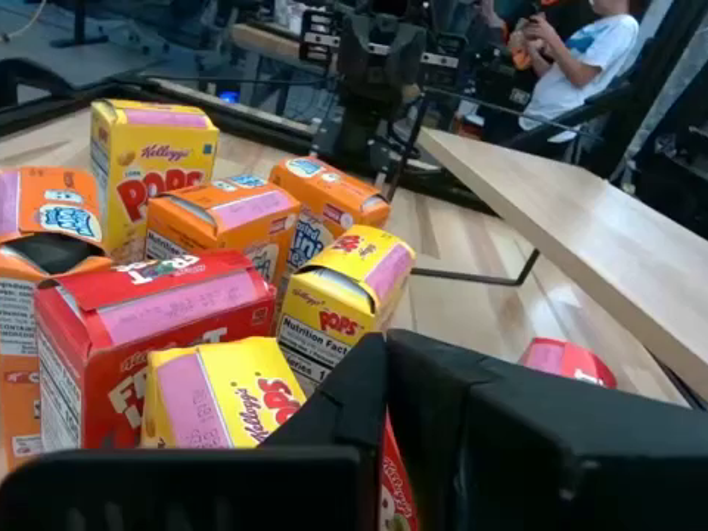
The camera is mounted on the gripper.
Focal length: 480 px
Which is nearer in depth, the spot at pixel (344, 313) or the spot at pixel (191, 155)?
The spot at pixel (344, 313)

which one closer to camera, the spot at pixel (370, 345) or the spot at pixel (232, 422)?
The spot at pixel (370, 345)

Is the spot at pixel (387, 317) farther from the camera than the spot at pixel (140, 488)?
Yes

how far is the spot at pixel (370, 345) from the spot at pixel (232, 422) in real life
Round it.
6 cm

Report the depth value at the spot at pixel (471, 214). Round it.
75 cm

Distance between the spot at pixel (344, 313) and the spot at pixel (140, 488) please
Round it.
17 cm

